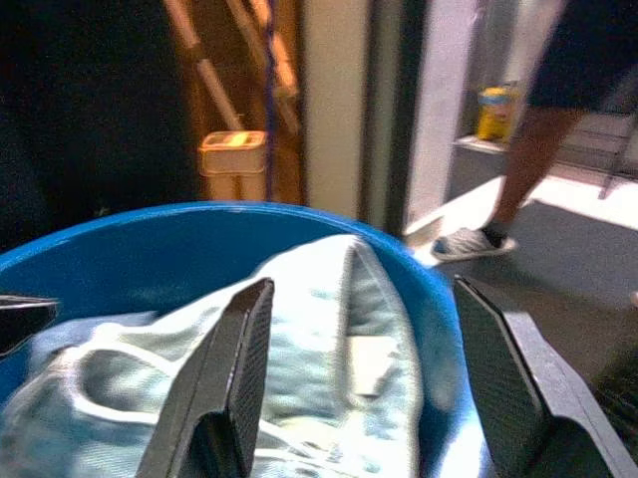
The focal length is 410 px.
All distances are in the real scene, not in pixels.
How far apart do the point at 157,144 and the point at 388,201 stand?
0.833 meters

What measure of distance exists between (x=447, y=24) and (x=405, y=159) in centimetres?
34.5

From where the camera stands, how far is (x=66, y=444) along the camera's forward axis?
211 millimetres

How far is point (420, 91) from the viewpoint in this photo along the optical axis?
101.1 centimetres

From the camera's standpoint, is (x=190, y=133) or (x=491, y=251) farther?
(x=491, y=251)

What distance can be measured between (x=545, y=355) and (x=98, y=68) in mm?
368

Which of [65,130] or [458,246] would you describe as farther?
[458,246]

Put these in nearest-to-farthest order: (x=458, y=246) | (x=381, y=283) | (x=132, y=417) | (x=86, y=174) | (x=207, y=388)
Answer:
1. (x=207, y=388)
2. (x=132, y=417)
3. (x=381, y=283)
4. (x=86, y=174)
5. (x=458, y=246)

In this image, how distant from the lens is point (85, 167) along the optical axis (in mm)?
343

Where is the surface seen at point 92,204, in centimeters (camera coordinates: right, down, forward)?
(-19.9, -2.6, 35.7)

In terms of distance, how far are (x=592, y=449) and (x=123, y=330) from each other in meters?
0.235

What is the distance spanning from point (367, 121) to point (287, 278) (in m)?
0.807

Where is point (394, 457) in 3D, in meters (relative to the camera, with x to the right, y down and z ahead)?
(0.041, 0.121, 0.218)

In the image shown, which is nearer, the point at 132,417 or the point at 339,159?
the point at 132,417

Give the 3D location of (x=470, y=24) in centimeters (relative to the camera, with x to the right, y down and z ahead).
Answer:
(40.3, -55.9, 107.5)

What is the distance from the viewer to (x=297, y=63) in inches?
44.28

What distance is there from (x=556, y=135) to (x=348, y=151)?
1.709 feet

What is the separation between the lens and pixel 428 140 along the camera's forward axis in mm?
1128

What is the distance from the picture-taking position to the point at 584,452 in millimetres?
64

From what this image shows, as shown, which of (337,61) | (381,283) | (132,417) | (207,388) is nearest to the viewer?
(207,388)

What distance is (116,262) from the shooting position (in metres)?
0.330

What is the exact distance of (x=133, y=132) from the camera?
0.363 metres

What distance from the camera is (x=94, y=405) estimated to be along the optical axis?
0.691 feet
